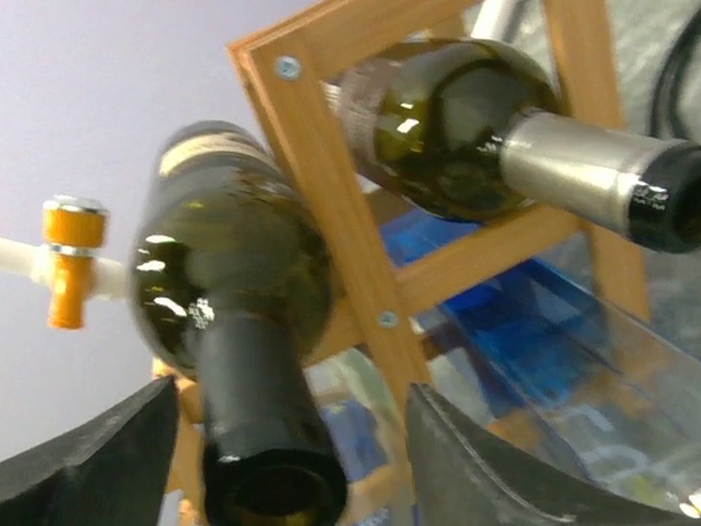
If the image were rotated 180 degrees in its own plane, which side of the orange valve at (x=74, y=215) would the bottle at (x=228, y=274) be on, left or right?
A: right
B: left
B
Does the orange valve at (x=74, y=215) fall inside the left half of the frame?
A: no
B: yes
B
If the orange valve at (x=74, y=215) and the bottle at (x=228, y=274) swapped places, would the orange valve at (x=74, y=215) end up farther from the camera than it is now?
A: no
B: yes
A
